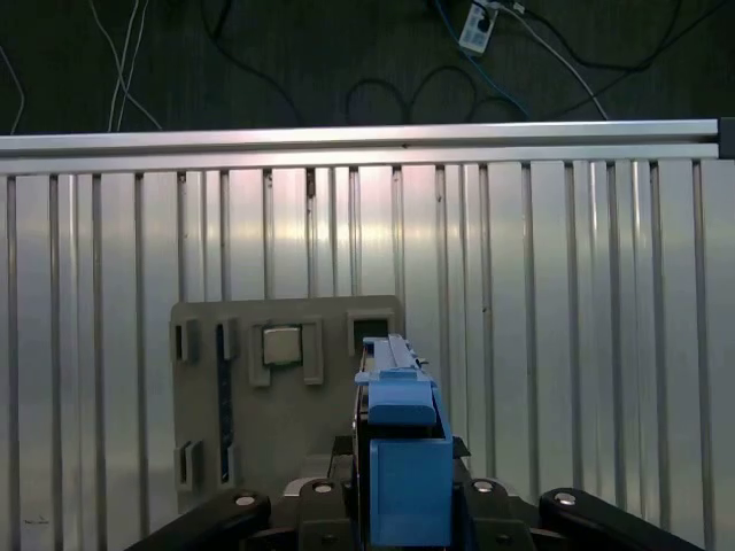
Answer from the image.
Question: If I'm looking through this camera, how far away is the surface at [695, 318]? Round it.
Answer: The camera is 42 centimeters from the surface at [695, 318].

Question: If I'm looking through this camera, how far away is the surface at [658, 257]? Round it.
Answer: The camera is 42 centimeters from the surface at [658, 257].

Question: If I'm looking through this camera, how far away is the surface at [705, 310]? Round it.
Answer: The camera is 42 centimeters from the surface at [705, 310].

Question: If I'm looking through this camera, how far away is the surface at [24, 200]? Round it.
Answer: The camera is 42 centimeters from the surface at [24, 200].

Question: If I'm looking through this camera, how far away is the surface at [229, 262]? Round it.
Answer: The camera is 42 centimeters from the surface at [229, 262].

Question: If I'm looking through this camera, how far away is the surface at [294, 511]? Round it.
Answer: The camera is 11 centimeters from the surface at [294, 511].

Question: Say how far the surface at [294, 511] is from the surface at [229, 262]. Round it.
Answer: The distance is about 34 centimeters.

